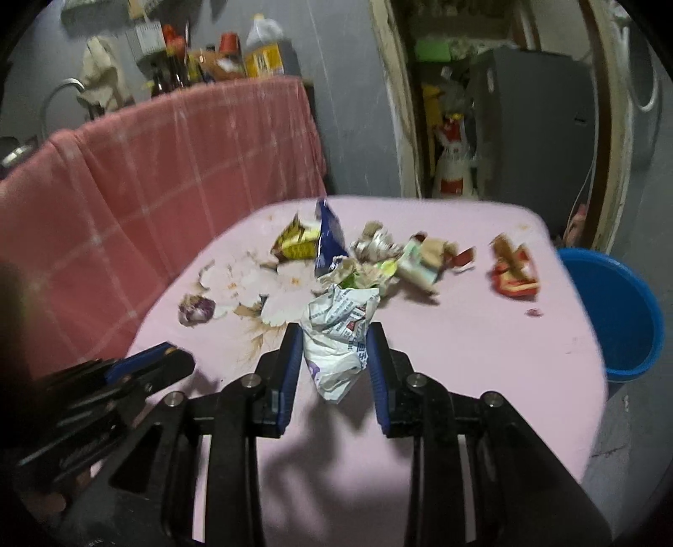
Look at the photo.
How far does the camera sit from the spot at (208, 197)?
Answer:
370 millimeters
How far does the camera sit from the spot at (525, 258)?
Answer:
168 millimeters
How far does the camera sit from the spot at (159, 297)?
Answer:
301 millimeters
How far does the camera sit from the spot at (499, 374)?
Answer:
123 millimeters
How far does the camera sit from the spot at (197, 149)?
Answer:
325 millimeters
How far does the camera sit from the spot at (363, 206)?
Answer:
361 millimeters
